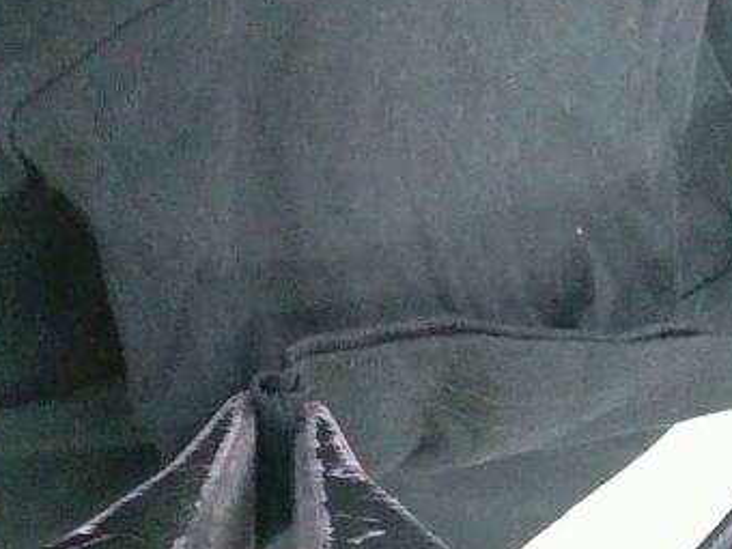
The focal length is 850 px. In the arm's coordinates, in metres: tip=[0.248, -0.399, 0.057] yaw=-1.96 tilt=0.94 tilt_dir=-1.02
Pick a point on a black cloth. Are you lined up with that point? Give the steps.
Black cloth: pixel (52, 119)
Spot straight below the gripper: (277, 419)
Gap right in the picture ≈ -0.028 m
Gap up in the picture ≈ 0.052 m
Picture right, in the arm's axes = (cos(yaw), sin(yaw)) = (cos(-1.96), sin(-1.96)) = (-0.379, -0.925)
Picture up, in the arm's axes = (-sin(yaw), cos(yaw)) = (0.925, -0.379)
Move = gap right × picture right + gap up × picture up = -0.028 × (-0.379, -0.925) + 0.052 × (0.925, -0.379) = (0.059, 0.006) m
Goal = tip + move = (0.248, -0.399) + (0.059, 0.006) = (0.307, -0.393) m
Distance to move = √(0.059² + 0.006²) = 0.059 m
Lined up (within 0.02 m)? 0.059 ≥ 0.02, so no
